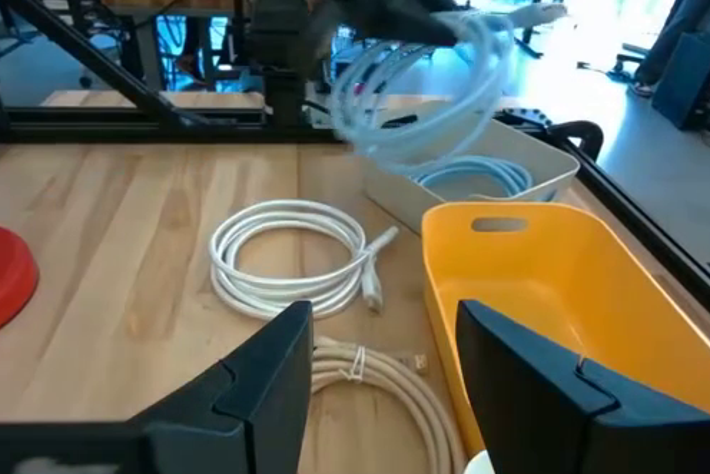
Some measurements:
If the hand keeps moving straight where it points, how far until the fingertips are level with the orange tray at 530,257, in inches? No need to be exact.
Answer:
Around 11 in forward.
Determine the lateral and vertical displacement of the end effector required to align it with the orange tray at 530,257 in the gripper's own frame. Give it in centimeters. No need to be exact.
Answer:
Move 14 cm right and 9 cm down.
